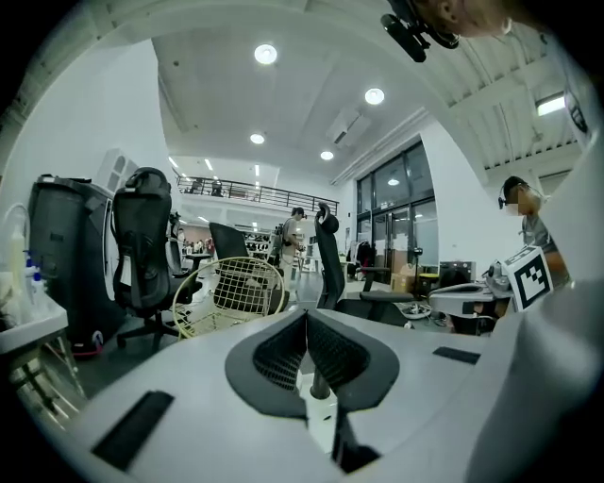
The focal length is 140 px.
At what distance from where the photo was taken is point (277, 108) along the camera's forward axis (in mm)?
3553

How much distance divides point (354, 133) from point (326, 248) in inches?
203.47

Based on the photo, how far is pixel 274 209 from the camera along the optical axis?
5.27 metres

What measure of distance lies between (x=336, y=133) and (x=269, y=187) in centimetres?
321.9

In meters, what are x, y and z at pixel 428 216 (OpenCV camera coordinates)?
(3.328, -0.632, 3.004)

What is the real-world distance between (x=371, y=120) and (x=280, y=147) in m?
3.47

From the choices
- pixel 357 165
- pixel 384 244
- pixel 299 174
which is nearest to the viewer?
pixel 384 244

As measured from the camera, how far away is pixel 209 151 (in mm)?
4564

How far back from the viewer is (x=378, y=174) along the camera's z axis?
184.62 inches

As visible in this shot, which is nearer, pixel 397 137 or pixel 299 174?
pixel 397 137

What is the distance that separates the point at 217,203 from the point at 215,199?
155 millimetres

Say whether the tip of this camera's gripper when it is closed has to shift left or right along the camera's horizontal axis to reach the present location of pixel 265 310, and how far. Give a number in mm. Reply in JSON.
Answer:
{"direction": "left", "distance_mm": 228}

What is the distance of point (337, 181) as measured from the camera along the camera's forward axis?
5944 mm

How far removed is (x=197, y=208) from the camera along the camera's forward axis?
4509 millimetres

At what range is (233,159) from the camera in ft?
16.57

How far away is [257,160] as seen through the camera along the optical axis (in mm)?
5351

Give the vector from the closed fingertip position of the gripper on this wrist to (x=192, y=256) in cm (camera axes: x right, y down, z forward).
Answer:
(-71.5, 4.8, 66.2)

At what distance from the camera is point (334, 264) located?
2.748 ft

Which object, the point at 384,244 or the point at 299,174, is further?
the point at 299,174

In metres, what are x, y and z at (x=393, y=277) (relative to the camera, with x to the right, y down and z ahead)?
(2.148, 0.894, 2.999)

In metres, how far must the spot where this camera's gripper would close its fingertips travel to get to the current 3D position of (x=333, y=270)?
0.69

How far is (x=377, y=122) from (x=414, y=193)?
2.74 m

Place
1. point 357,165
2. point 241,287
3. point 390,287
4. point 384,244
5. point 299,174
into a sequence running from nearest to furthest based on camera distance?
point 241,287 → point 390,287 → point 384,244 → point 357,165 → point 299,174

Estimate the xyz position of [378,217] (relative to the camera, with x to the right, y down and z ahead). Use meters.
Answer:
(2.645, -0.799, 4.569)

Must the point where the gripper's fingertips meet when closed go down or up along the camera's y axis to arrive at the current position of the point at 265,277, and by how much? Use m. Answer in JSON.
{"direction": "down", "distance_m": 0.161}

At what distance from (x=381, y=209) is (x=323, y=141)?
339.1 cm

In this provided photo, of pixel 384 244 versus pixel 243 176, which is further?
pixel 243 176
